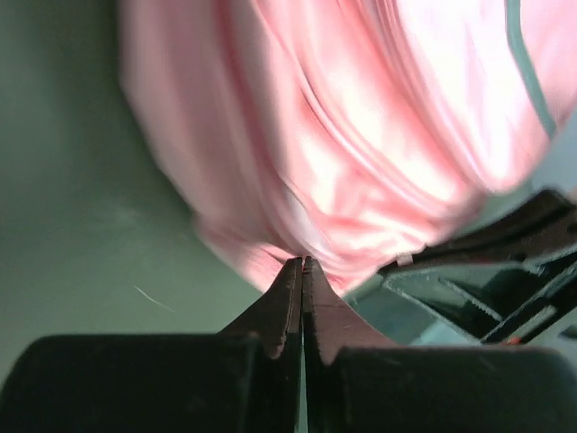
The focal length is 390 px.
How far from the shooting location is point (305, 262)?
0.14 meters

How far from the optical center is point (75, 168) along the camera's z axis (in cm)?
15.1

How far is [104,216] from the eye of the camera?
0.17 m

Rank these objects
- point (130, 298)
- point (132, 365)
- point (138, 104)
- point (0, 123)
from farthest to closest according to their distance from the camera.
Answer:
point (130, 298) → point (138, 104) → point (0, 123) → point (132, 365)

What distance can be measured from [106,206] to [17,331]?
5.9 cm

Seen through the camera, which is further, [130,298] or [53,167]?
[130,298]

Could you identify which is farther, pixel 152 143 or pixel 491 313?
pixel 491 313

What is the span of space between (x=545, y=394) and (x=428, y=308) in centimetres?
22.8

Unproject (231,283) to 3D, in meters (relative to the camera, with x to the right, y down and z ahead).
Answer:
(-0.033, 0.039, 0.230)

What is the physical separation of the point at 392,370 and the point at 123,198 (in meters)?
0.16

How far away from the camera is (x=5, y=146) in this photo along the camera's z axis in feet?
0.44

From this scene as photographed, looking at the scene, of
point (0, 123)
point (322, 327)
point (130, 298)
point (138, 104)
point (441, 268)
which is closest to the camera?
point (322, 327)

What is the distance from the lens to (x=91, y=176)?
0.16m

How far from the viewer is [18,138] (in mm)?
135

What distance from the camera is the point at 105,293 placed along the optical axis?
6.90 inches

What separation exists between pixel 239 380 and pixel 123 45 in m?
0.15

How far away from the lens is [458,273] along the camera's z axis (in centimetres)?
22.9

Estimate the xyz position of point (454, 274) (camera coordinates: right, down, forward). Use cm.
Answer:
(9.9, 3.5, 23.0)

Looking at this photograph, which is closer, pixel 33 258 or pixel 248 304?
pixel 33 258

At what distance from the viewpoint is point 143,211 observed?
0.18 meters

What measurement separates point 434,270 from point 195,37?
0.18m

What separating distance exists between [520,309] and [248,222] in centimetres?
17.3

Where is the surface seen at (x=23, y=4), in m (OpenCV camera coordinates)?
(-0.084, -0.067, 0.125)
